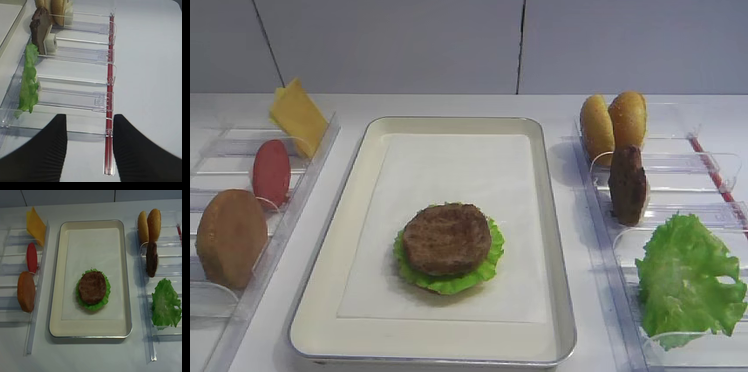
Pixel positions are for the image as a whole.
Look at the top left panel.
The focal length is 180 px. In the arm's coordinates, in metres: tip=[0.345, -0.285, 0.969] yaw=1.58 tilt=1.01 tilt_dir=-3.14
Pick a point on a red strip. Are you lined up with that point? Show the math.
Red strip: at (110, 98)
Where the gripper would land if lowered straight down: (88, 175)
Gap right in the picture ≈ 0.038 m
Gap up in the picture ≈ 0.130 m
Picture right, in the arm's axes = (cos(yaw), sin(yaw)) = (cos(1.58), sin(1.58)) = (-0.009, 1.000)
Picture up, in the arm's axes = (-sin(yaw), cos(yaw)) = (-1.000, -0.009)
Move = gap right × picture right + gap up × picture up = 0.038 × (-0.009, 1.000) + 0.130 × (-1.000, -0.009) = (-0.130, 0.037) m
Goal = tip + move = (0.345, -0.285) + (-0.130, 0.037) = (0.215, -0.248) m
Length of the move = √((-0.130)² + 0.037²) = 0.135 m
Lined up (within 0.02 m)? 0.135 ≥ 0.02, so no
